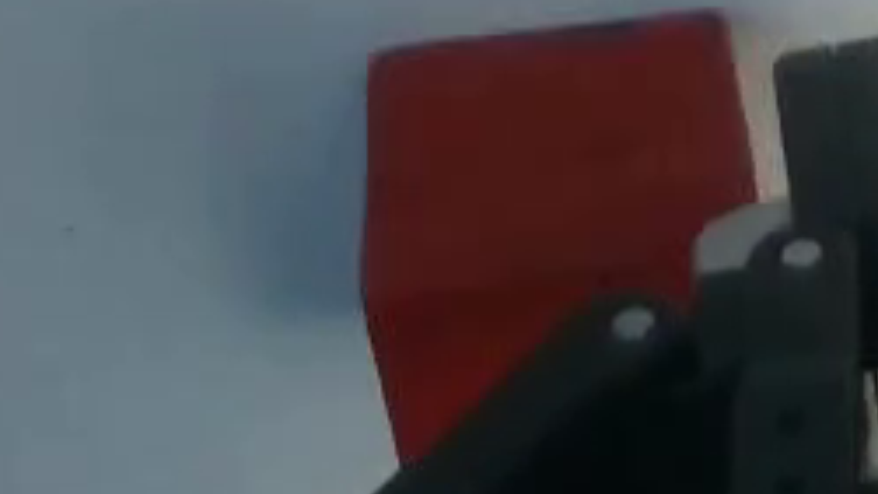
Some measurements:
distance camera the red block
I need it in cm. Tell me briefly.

25.4 cm.

